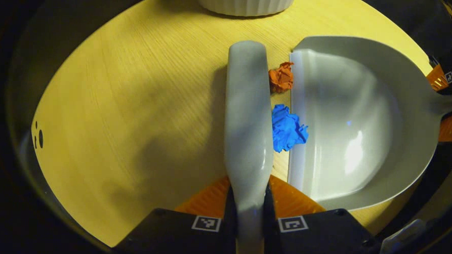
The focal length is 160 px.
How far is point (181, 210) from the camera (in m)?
0.078
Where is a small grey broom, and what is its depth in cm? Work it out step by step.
Position in the image: (247, 121)
Opposite edges: (224, 161), (273, 161)
Size in pixels = 273 - 224 = 49 px
Real size ~ 3.5 cm
Distance = focal length * real size / size in pixels = 160 * 3.5 / 49 = 11.4 cm
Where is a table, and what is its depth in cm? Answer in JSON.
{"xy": [126, 121], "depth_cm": 18.0}
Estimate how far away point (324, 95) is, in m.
0.201
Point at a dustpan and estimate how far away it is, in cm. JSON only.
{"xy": [354, 121], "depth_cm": 19.1}
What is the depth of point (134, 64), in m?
0.210
